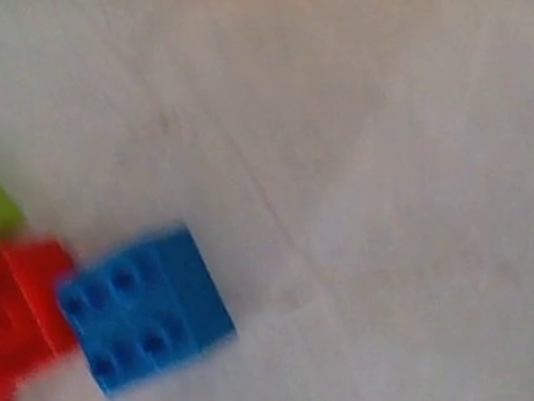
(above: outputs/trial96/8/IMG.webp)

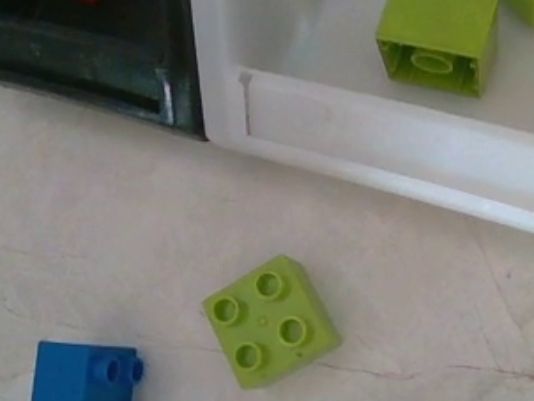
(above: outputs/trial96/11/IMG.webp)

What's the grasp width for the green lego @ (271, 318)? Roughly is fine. I'd estimate 34 millimeters.
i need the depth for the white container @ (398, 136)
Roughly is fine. Close to 192 millimeters.
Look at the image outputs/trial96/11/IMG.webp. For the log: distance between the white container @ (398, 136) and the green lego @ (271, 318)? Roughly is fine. I'd say 68 millimeters.
